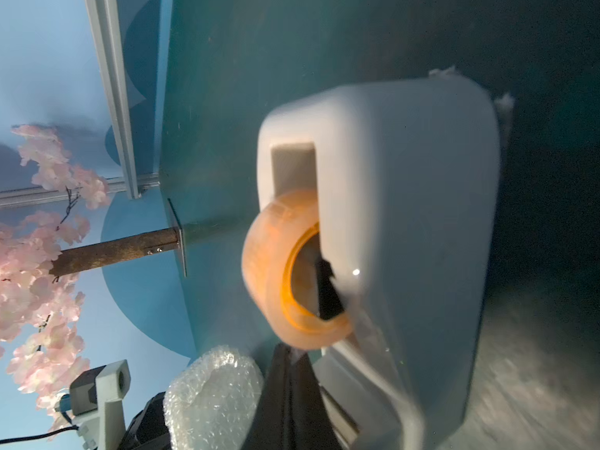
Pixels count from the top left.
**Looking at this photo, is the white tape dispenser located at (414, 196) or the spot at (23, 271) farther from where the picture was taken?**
Probably the spot at (23, 271).

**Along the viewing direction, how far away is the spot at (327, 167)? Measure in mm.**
That's 58 mm.

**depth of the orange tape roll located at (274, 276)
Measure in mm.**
About 70 mm from the camera.

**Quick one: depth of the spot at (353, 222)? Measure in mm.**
57 mm from the camera.

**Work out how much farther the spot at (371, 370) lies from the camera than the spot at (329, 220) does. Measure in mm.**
It's 24 mm farther away.

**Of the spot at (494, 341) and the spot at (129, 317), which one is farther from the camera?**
My answer is the spot at (129, 317).

